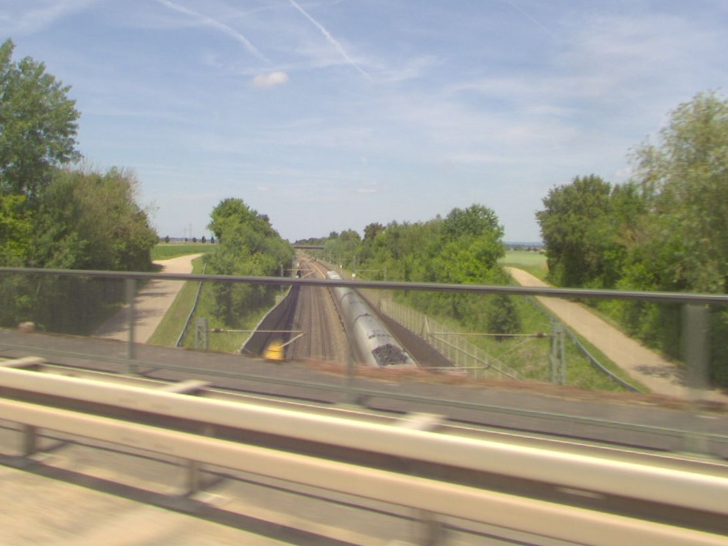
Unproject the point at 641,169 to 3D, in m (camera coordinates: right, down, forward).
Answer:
(11.83, -4.35, 31.71)

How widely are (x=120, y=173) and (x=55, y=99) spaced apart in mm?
30372

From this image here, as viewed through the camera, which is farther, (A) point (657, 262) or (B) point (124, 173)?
(B) point (124, 173)

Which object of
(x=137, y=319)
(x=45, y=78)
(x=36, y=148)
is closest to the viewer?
(x=137, y=319)

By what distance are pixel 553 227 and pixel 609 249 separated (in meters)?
9.21

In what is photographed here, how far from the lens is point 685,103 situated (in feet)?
107

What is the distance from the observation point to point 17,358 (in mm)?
7697

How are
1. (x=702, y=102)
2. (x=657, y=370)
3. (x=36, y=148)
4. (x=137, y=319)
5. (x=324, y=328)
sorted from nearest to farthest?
(x=324, y=328), (x=137, y=319), (x=702, y=102), (x=657, y=370), (x=36, y=148)

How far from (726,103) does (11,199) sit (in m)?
35.7

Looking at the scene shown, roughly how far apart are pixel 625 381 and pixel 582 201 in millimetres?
30689

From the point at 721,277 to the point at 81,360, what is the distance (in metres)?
29.1

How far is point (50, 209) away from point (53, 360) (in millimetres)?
38582

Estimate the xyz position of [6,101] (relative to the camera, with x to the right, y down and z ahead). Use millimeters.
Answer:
(-23184, -10635, 42623)

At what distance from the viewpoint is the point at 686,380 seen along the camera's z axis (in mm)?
35109

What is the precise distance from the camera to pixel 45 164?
4279cm

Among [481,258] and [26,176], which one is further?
[481,258]

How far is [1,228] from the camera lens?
38.1 metres

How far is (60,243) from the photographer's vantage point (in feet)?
136

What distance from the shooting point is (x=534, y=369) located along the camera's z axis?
41288 millimetres

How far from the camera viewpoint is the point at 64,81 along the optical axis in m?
44.1

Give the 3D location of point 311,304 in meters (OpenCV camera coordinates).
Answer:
(-0.46, 0.24, 5.90)

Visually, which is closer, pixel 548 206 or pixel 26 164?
pixel 26 164

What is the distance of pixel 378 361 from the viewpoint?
42.2 metres
